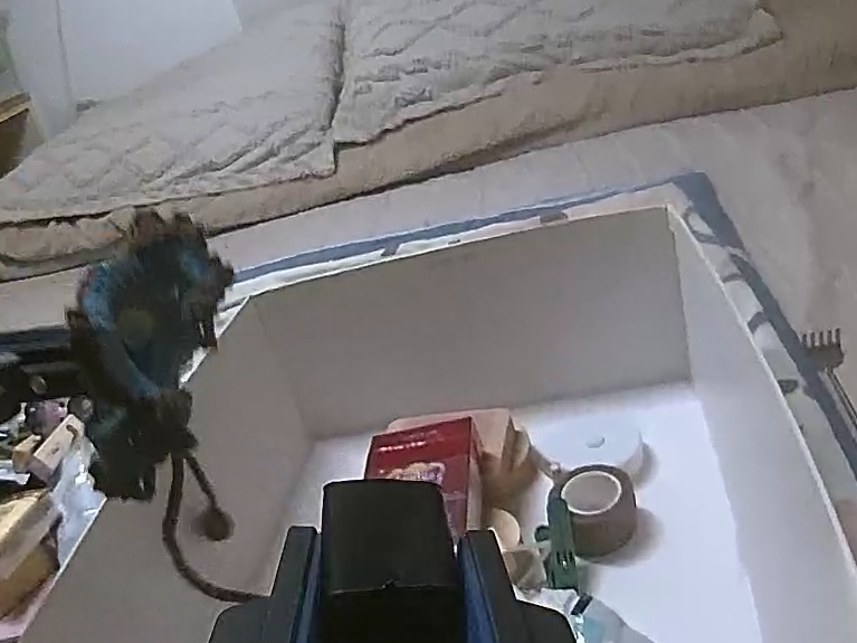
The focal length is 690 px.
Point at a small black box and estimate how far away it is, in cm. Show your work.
Location: (389, 567)
Endpoints: (321, 585), (460, 585)
Size in pixels = 460 - 321 = 139 px
Real size ~ 2.2 cm
Depth = focal length * real size / size in pixels = 690 * 2.2 / 139 = 10.9 cm
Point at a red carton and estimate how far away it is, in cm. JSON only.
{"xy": [426, 461], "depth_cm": 33.4}
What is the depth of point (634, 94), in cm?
85.8
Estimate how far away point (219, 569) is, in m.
0.34
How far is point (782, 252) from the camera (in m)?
0.50
